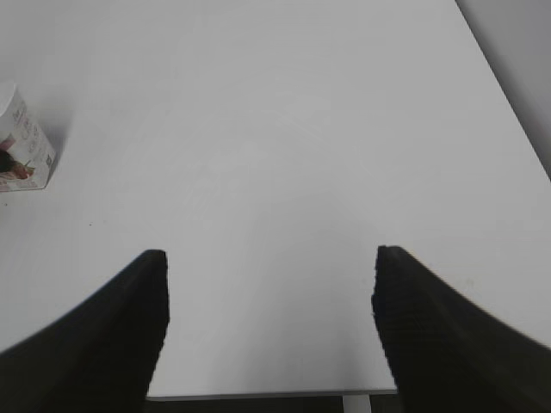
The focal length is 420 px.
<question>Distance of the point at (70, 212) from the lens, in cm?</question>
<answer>41.6 centimetres</answer>
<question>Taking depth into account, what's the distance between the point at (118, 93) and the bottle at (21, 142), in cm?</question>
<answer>15.3 centimetres</answer>
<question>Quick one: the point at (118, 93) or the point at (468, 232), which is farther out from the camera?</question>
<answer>the point at (118, 93)</answer>
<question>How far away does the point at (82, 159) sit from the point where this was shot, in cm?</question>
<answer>45.7 centimetres</answer>
